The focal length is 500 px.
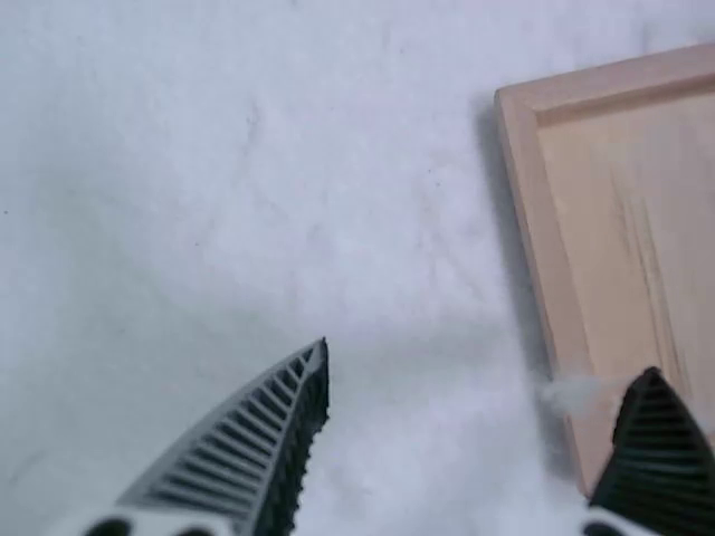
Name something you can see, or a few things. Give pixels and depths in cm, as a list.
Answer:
- tray (525, 223): 14.2 cm

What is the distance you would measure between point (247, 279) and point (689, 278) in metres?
0.13

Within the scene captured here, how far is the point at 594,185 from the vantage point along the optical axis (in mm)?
145

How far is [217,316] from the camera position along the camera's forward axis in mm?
157

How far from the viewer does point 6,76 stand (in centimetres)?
17.3

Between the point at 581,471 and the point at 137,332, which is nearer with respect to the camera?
the point at 581,471

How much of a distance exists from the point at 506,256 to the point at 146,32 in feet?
0.45

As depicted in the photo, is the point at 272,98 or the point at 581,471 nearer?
the point at 581,471

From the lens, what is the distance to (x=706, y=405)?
5.37 inches

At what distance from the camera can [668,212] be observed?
5.57 inches

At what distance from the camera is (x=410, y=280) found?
0.493 ft

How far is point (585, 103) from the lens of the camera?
0.467 feet

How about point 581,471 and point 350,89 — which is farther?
point 350,89

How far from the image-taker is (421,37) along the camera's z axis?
155 millimetres

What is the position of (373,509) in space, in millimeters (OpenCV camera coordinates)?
(5, 69, 147)

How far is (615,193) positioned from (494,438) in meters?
0.08

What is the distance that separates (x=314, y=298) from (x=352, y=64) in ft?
0.24

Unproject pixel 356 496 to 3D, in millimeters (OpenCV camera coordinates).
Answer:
(0, 65, 148)
